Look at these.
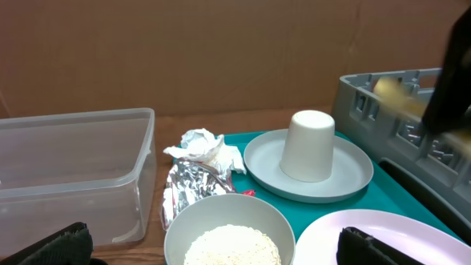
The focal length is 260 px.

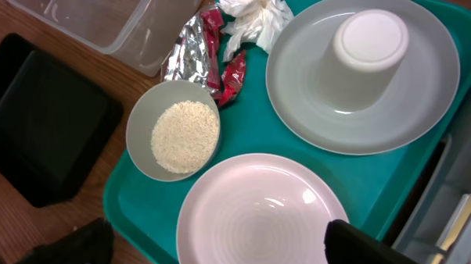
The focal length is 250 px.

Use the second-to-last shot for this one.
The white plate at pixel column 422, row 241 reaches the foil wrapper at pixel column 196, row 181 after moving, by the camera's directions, 10 in to the left, 2 in up and 2 in forward.
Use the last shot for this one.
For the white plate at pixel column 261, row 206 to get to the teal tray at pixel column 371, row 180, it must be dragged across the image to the right.
